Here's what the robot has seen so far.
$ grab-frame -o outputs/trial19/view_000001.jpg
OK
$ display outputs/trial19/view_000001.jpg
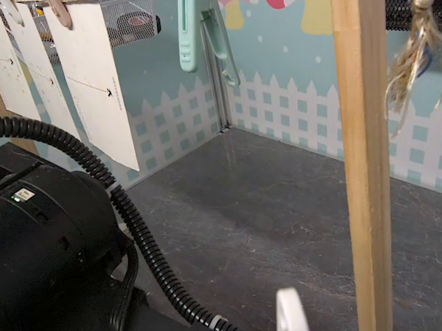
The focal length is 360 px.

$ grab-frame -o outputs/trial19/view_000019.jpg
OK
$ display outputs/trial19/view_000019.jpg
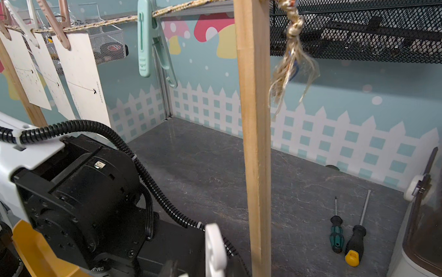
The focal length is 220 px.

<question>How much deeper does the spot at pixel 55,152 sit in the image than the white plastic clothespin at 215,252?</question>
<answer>8.7 cm</answer>
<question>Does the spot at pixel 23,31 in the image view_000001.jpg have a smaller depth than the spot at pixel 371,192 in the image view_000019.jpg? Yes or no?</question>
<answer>yes</answer>
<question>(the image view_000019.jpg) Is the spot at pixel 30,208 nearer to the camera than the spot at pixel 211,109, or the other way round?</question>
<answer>the spot at pixel 30,208</answer>
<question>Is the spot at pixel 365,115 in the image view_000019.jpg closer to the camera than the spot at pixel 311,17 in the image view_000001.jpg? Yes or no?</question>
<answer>yes</answer>
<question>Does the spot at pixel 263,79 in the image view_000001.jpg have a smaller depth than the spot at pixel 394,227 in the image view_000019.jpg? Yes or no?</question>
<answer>no</answer>
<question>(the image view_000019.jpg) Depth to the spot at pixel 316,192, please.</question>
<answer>62.9 cm</answer>
